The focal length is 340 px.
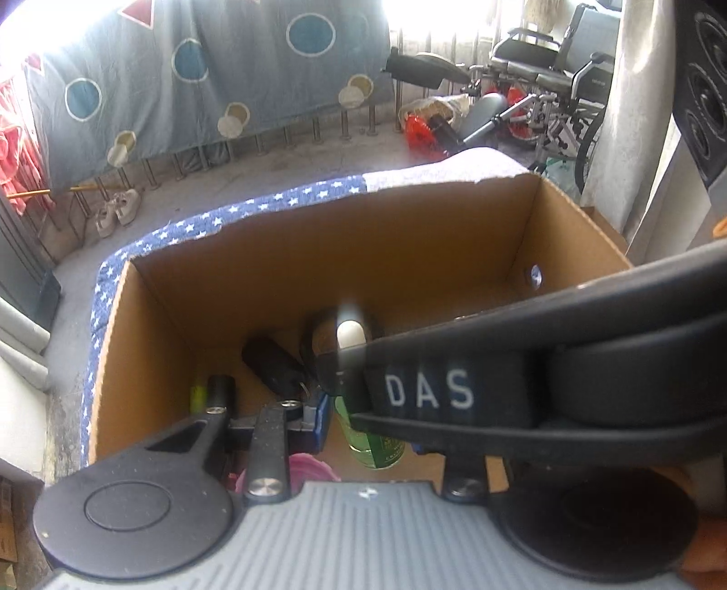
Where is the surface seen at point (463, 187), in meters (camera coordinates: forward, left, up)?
(0.230, -0.069, 0.090)

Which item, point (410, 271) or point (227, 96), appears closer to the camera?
point (410, 271)

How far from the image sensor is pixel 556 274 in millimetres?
252

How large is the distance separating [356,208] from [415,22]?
5.700ft

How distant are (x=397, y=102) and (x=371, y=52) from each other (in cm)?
33.8

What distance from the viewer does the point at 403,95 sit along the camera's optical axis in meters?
1.540

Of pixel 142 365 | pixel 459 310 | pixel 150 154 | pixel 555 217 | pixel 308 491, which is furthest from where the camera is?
pixel 150 154

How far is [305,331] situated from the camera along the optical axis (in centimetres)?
28.2

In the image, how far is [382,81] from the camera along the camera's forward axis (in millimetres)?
1417

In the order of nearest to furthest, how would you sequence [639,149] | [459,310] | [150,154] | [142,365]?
[142,365]
[459,310]
[639,149]
[150,154]

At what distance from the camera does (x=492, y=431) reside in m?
0.054

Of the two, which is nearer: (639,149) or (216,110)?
(639,149)

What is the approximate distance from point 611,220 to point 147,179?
217.6 centimetres

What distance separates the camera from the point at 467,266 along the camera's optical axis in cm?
29.4

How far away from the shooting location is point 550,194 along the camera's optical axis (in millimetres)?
235

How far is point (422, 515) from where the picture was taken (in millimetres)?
55

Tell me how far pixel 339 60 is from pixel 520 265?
1.539 m

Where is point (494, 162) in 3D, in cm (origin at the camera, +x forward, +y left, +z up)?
(50.2, -21.1, 24.7)

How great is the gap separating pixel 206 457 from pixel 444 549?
5.6 cm

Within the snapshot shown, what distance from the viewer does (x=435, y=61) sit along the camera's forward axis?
0.996 metres

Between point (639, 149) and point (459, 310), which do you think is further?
point (639, 149)

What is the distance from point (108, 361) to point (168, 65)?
64.32 inches

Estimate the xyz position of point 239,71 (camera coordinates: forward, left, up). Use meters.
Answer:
(1.193, 0.593, 1.102)
